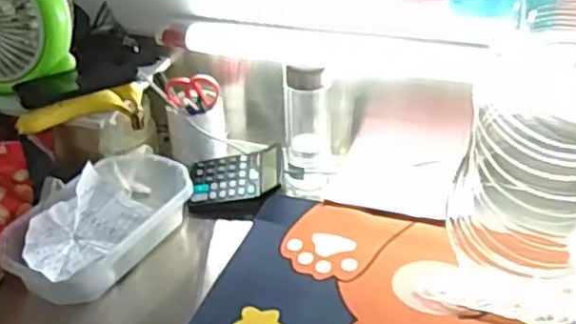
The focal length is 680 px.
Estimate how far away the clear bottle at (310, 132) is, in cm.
99.8
